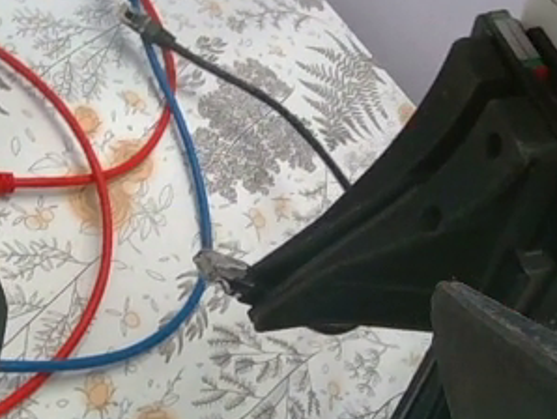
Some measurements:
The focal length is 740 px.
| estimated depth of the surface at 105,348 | 39.1 centimeters |
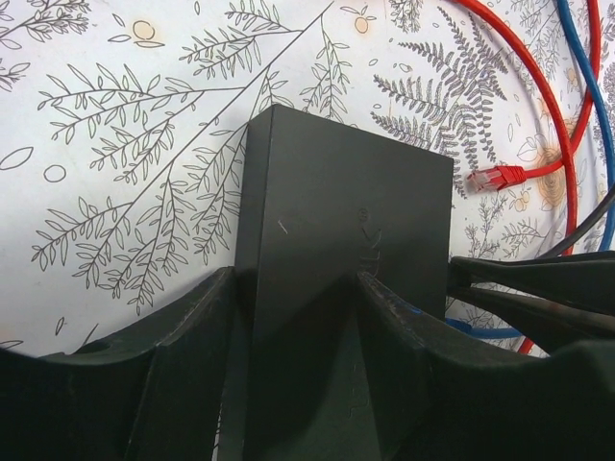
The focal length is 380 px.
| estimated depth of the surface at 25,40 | 12.5 centimeters |
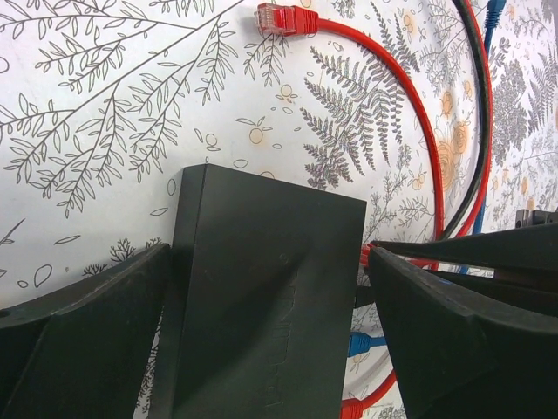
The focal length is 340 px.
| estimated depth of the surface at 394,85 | 25.2 centimeters |
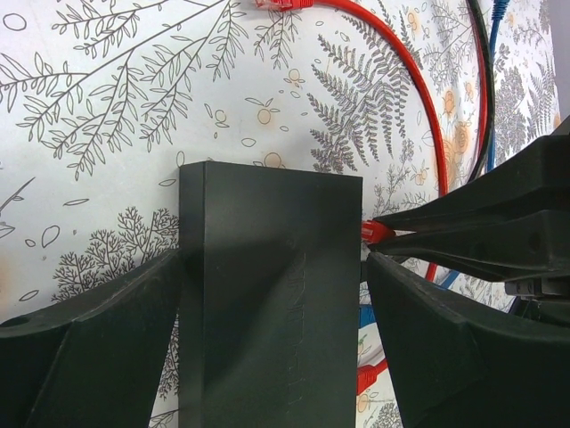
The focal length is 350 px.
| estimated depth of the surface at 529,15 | 43.7 centimeters |
